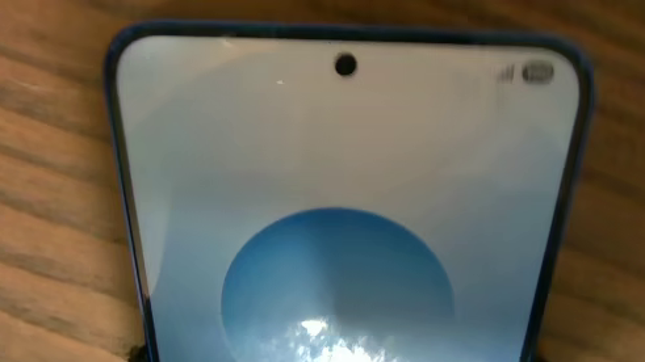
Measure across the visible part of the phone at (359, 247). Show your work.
Physical span ≈ 7.3 cm
Opposite edges: (132, 247), (557, 247)
Apparent span = 557 − 132 = 425 px
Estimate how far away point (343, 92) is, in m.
0.06
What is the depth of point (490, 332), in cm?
7.8
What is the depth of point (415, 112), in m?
0.06
